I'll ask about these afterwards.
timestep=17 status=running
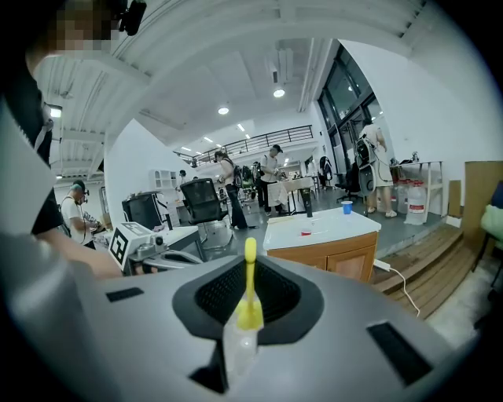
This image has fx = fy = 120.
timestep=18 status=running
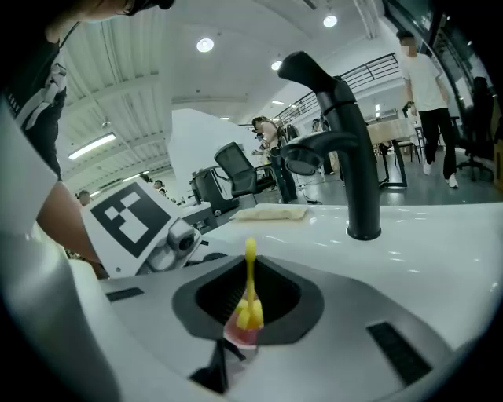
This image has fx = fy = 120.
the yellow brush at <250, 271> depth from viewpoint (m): 0.1
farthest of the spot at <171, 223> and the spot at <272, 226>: spot at <272, 226>
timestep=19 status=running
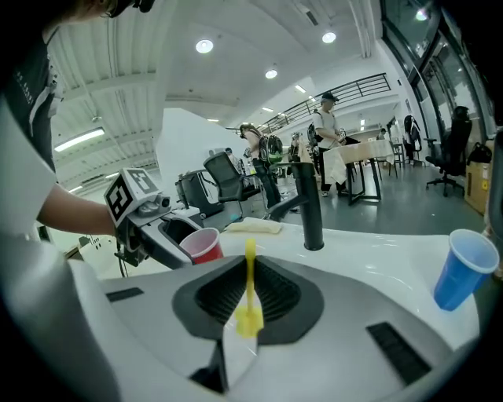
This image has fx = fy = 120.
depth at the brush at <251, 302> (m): 0.1
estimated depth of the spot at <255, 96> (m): 5.5
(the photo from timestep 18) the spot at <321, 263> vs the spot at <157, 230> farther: spot at <321, 263>
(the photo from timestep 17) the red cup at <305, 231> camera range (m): 0.6
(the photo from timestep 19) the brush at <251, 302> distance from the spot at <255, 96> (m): 7.9
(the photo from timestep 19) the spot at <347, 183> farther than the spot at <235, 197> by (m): 0.3
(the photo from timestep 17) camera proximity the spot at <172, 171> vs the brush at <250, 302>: brush at <250, 302>
